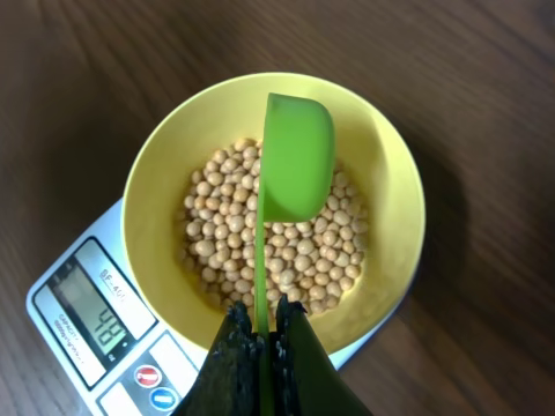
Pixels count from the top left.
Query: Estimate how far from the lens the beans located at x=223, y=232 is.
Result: About 18cm.
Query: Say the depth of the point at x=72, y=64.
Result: Maybe 28cm.
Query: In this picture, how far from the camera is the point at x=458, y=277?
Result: It's 21cm away.
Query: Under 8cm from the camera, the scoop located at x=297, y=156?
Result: no
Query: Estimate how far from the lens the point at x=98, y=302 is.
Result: 21cm.
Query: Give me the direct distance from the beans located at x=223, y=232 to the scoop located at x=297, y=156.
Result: Roughly 7cm.
